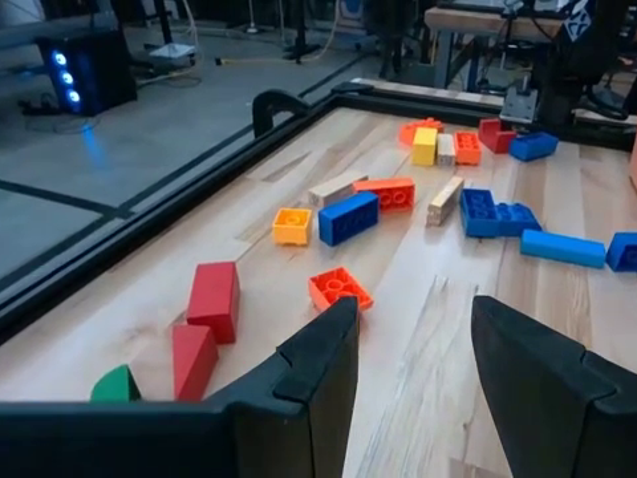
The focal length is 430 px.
As seen in the photo, from the gripper the small green block at pixel (114, 389) is off to the left.
The short red block at pixel (194, 345) is, relative to the gripper in this image, on the left.
